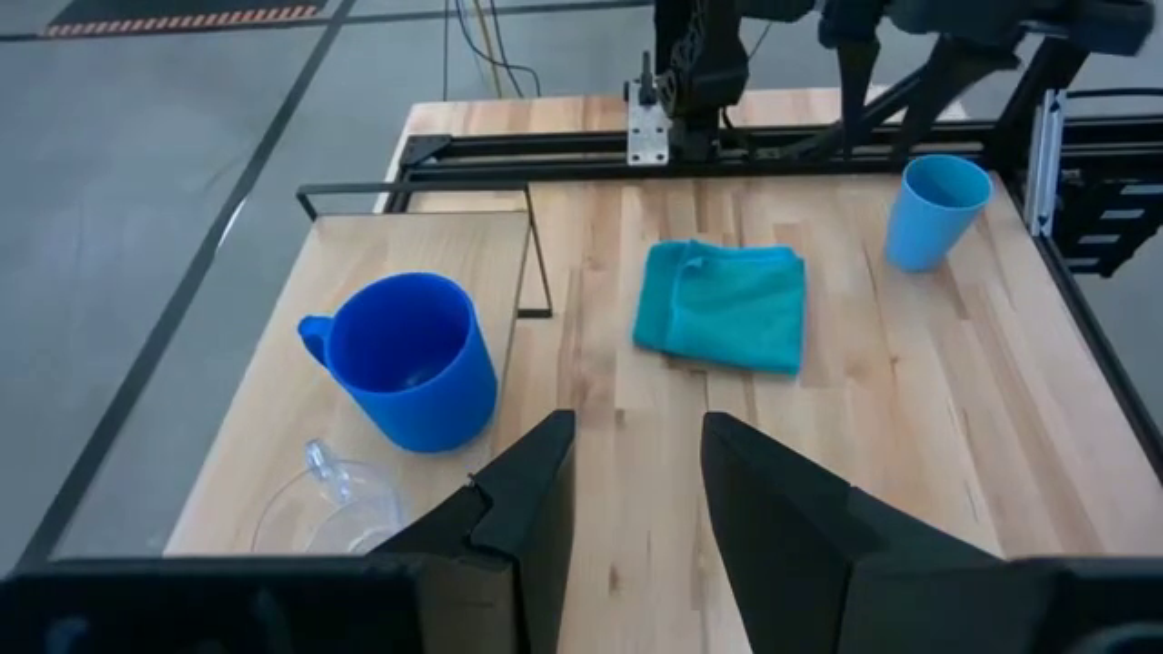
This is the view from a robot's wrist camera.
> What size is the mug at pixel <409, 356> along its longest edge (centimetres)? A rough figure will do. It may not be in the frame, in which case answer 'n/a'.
12
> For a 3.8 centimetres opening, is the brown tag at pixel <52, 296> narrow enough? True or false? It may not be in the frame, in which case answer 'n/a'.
n/a
